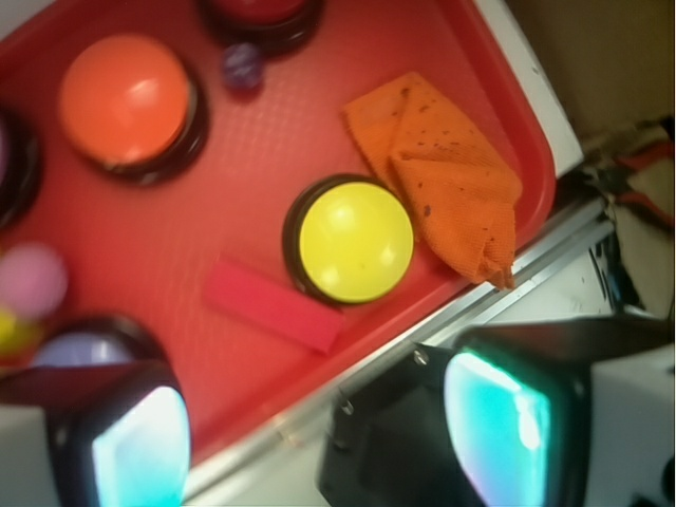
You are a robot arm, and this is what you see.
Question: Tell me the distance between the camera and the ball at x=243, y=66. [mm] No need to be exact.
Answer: 205

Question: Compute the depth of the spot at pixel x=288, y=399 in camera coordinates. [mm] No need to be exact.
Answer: 237

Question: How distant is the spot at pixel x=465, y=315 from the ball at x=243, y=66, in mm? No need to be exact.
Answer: 224

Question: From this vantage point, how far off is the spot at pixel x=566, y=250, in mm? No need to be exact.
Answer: 265

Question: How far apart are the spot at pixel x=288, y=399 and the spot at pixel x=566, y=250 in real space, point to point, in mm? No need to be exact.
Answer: 241

